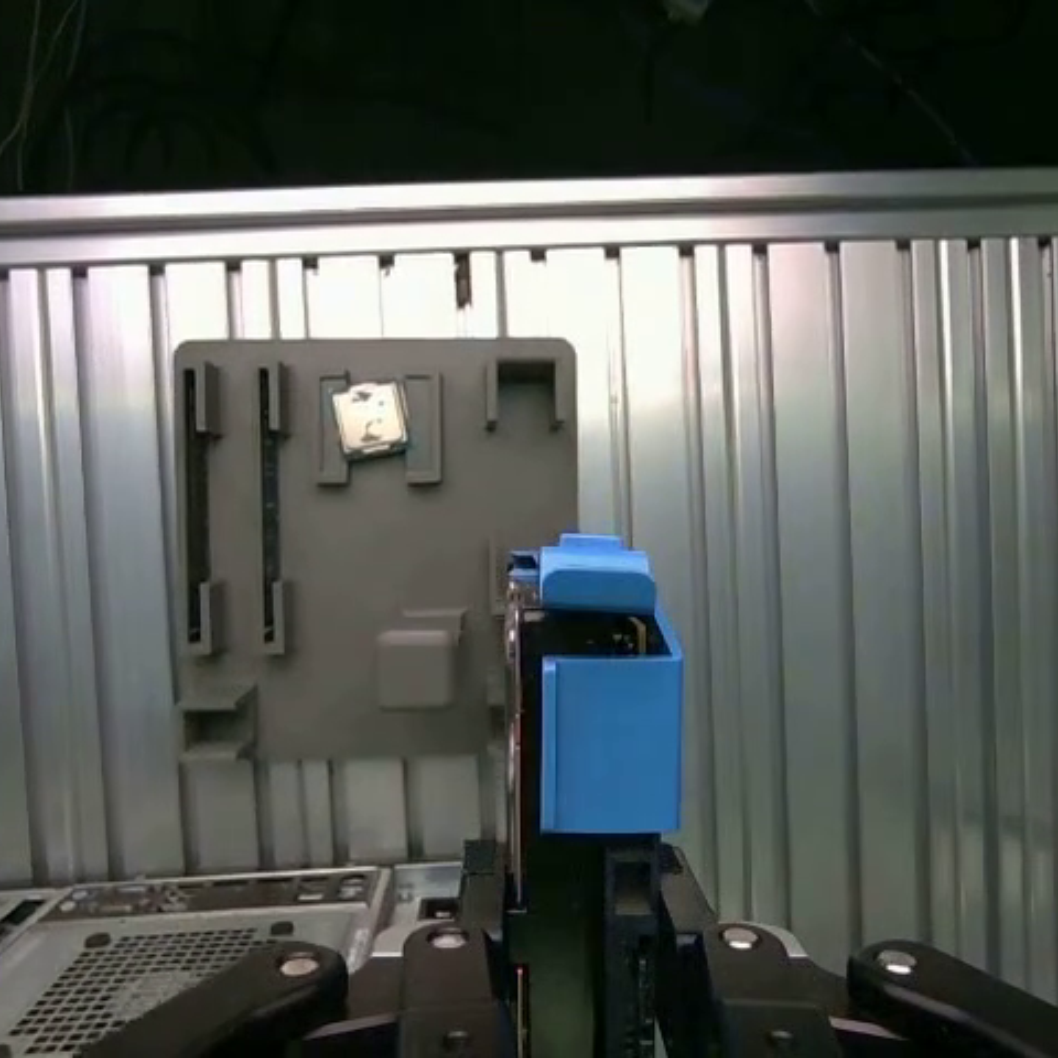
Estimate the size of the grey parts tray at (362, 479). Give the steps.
Actual span ≈ 21.6 cm
Edges: (375, 340), (375, 754)
Span in the image = 754 − 340 = 414 px
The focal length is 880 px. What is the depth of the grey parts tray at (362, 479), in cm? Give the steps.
Depth = focal length × actual span ÷ span in the image = 880 × 21.6 ÷ 414 = 45.9 cm
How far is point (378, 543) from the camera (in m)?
0.453
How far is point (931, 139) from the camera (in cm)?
128.9
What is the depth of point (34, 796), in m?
0.459
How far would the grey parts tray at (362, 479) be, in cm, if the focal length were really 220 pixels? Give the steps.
Depth = focal length × actual span ÷ span in the image = 220 × 21.6 ÷ 414 = 11.5 cm
